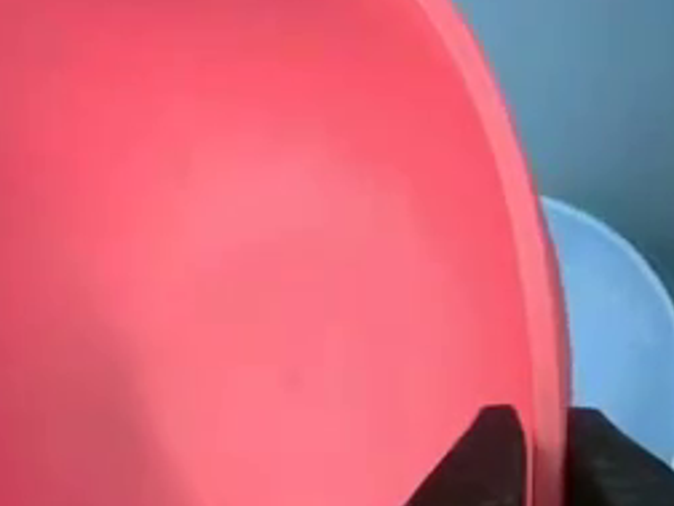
- How far does the camera sit from the spot at column 207, row 293?
- 17.5 centimeters.
- Depth of the spot at column 469, row 311 from the viewer?
- 14.0 centimeters.
- checking depth order, the spot at column 605, row 1 or the spot at column 407, row 151 nearer the camera?
- The spot at column 407, row 151.
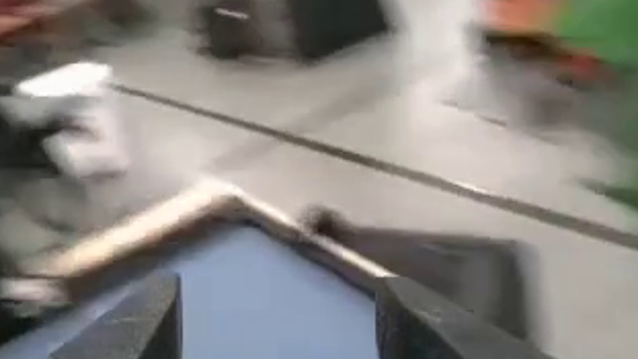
- How far does the camera sit from the spot at column 222, row 212?
- 97.9 centimeters.
- Depth of the spot at column 97, row 50 from the viewer?
- 562.7 centimeters.
- checking depth order, the spot at column 345, row 134 or the spot at column 452, row 206 nearer the camera?
- The spot at column 452, row 206.
